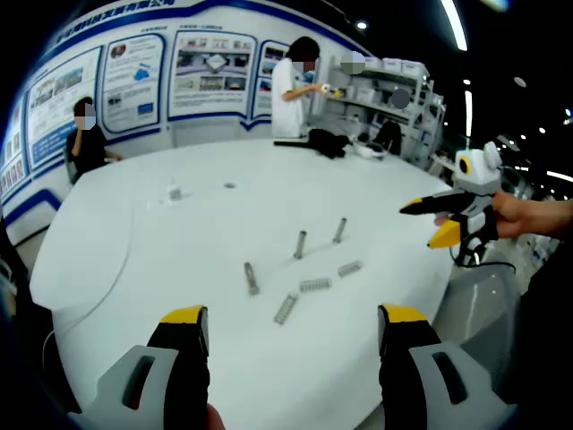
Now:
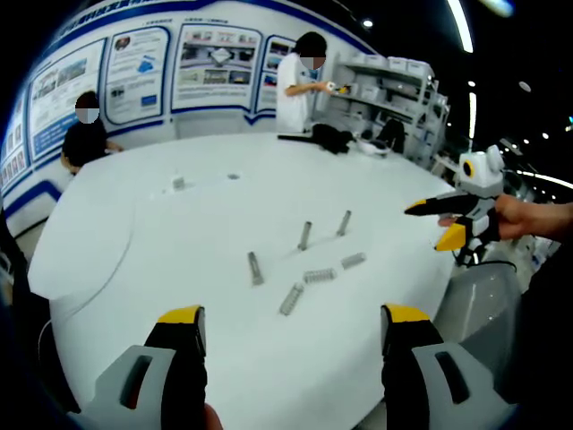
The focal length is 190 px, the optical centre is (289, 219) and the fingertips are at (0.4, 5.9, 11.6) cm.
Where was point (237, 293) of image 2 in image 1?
[235, 302]
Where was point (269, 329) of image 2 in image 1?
[266, 337]
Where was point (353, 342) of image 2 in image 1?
[351, 345]
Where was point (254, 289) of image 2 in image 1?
[251, 299]
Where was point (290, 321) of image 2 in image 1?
[287, 329]
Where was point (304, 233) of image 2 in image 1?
[300, 242]
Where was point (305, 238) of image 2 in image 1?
[301, 247]
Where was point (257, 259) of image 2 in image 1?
[253, 269]
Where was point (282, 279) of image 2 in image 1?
[277, 289]
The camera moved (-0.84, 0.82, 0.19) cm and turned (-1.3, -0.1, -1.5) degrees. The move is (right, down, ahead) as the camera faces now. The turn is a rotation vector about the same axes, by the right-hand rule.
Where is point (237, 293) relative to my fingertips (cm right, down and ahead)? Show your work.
In image 1: (235, 302)
Lens distortion: small
Without the rotation = (235, 302) rotated by (1.3, 0.1, 1.5) degrees = (234, 295)
Disparity in x = 234 - 237 = -3 px, too small to triangulate
Depth: about 24.7 cm
Right of the camera: about -7.3 cm
Down from the camera: about 10.4 cm
From the fingertips = (right, down, depth) - fingertips = (-7.3, 10.4, 24.7) - (0.4, 5.9, 11.6) = (-7.7, 4.5, 13.1) cm
Between the fingers? no
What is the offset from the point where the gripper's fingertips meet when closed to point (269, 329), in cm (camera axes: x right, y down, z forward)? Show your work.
In image 1: (266, 337)
Lens distortion: too large to triangulate
Depth: about 21.3 cm
Right of the camera: about -2.7 cm
Down from the camera: about 14.0 cm
From the fingertips = (right, down, depth) - fingertips = (-2.7, 14.0, 21.3) - (0.4, 5.9, 11.6) = (-3.1, 8.1, 9.7) cm
Between the fingers? no
